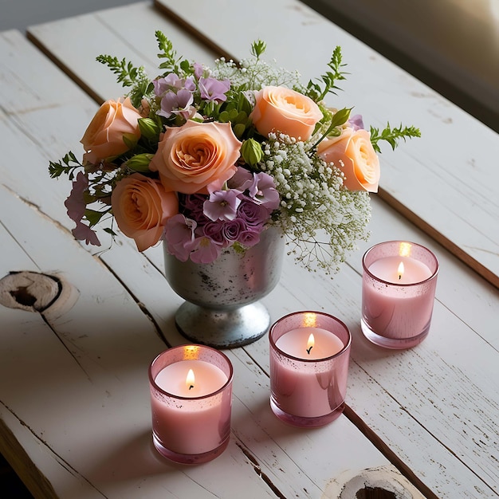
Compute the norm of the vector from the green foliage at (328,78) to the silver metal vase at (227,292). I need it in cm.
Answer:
approximately 20.8 centimeters
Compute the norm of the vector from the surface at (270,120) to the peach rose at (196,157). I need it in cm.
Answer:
approximately 8.0 centimeters
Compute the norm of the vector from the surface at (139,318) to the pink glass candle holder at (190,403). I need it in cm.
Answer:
approximately 19.8 centimeters
